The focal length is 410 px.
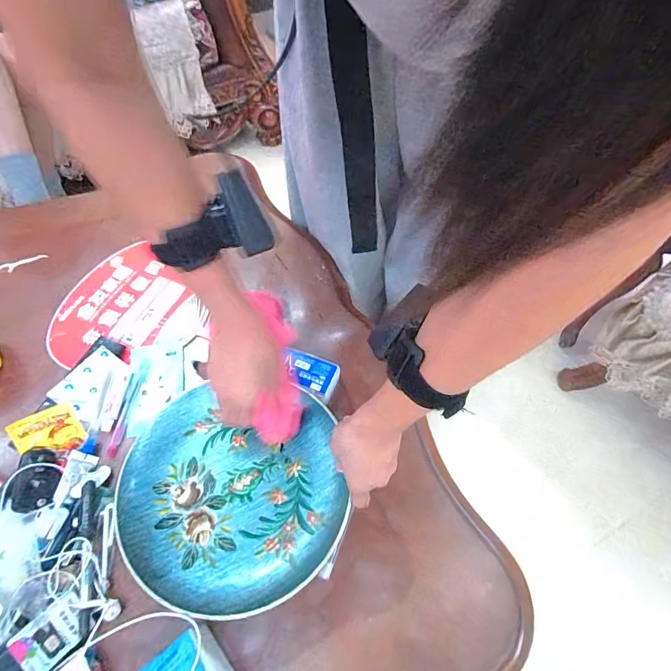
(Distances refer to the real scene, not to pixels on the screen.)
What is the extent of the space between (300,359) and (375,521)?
20.2cm

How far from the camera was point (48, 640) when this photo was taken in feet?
1.168

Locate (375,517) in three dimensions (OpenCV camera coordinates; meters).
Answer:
(0.042, 0.194, 0.432)

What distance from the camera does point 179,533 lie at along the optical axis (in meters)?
0.415

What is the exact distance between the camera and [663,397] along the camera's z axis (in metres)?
0.819

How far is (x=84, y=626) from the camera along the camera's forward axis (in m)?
0.373

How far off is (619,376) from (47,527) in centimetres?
101.6

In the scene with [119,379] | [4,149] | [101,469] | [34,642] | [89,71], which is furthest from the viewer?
[4,149]

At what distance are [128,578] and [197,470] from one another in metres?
0.117

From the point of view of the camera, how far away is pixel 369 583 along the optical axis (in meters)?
0.399

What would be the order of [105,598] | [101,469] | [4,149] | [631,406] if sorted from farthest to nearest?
[631,406], [4,149], [101,469], [105,598]

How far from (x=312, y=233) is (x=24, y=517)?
1.614 feet

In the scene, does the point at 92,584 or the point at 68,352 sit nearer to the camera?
the point at 92,584

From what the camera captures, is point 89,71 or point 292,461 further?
point 292,461

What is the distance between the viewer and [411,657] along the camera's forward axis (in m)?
0.370

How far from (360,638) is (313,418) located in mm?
212

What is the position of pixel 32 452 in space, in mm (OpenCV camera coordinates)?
(-326, 126, 438)

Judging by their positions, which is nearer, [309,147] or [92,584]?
[92,584]

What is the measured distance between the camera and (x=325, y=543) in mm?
398

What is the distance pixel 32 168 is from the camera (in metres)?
0.983

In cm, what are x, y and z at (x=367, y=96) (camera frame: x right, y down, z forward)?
(2.8, -21.2, 36.1)

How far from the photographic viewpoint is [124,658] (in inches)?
14.46

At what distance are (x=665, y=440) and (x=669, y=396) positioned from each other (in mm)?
202
